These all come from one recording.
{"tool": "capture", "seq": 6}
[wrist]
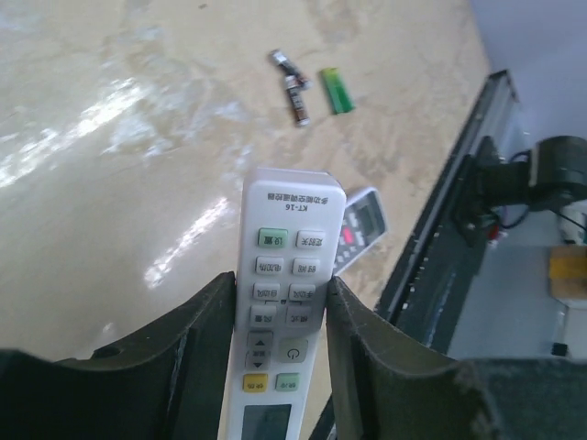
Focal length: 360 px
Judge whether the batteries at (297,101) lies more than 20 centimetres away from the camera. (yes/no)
yes

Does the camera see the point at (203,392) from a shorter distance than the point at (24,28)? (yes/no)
yes

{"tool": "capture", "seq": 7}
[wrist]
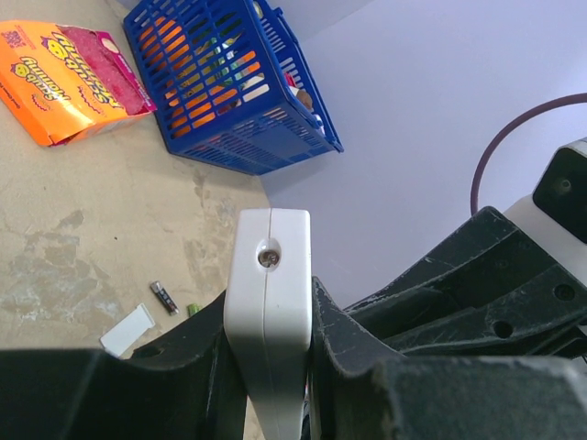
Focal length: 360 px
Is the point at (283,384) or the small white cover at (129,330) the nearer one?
the point at (283,384)

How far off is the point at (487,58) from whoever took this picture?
approximately 74.3 centimetres

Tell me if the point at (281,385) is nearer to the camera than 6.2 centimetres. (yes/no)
no

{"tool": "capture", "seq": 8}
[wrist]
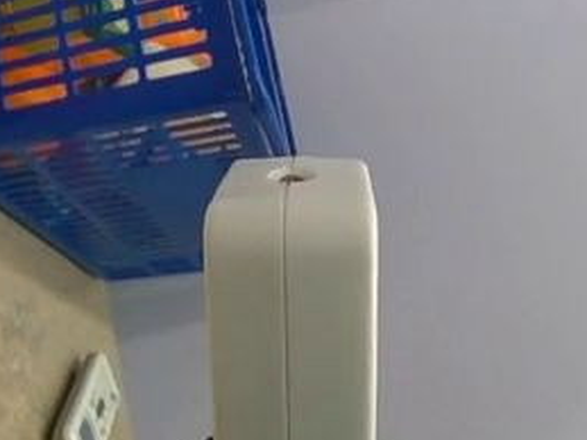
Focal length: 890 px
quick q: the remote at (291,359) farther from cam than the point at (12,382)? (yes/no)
no

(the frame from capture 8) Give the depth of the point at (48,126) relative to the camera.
approximately 52.8 centimetres

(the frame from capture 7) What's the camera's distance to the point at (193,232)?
approximately 50.5 centimetres

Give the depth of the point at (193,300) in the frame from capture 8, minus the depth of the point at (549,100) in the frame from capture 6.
21.4 centimetres

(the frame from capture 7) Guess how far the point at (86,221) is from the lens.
approximately 34.3 centimetres

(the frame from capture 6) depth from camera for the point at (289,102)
approximately 30.9 centimetres

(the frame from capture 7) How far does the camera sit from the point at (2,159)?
approximately 28.9 centimetres

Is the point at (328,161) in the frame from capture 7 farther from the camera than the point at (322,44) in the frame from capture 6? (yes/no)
yes

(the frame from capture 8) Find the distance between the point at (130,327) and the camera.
approximately 88.8 centimetres

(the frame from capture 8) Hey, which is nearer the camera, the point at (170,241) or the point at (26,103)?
the point at (26,103)

